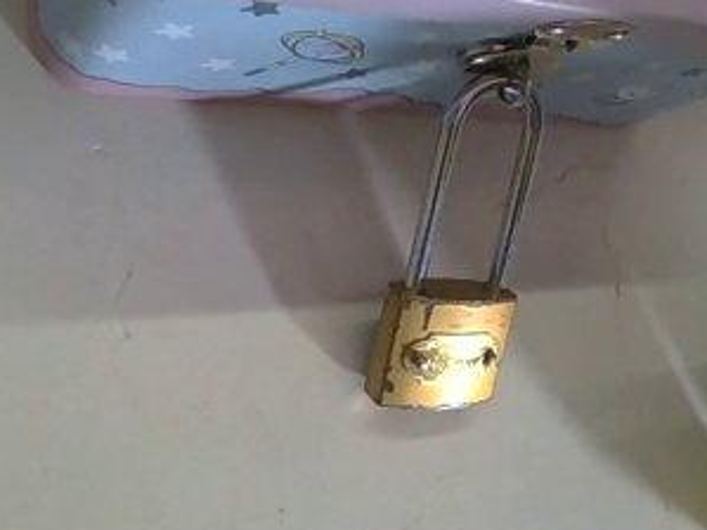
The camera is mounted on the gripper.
Q: What's the depth of pixel (114, 209) in this frame?
A: 18.6 cm.
Q: Based on this photo, what's the distance between the brass padlock seen at (440, 341) and pixel (121, 422)?
A: 6.5 cm.
Q: Estimate the camera's range to the brass padlock seen at (440, 341).
A: 19.7 cm.
Q: In this picture, how far from the camera is pixel (429, 424)?
A: 21.5 cm.
Q: What's the depth to pixel (258, 3)?
A: 14.7 cm.
Q: Please verify whether the lens is less than 61 cm from pixel (703, 391). (Y/N)
A: Y.
Q: How far away does pixel (433, 455) sit from the point where this was shot?
A: 21.5 cm.
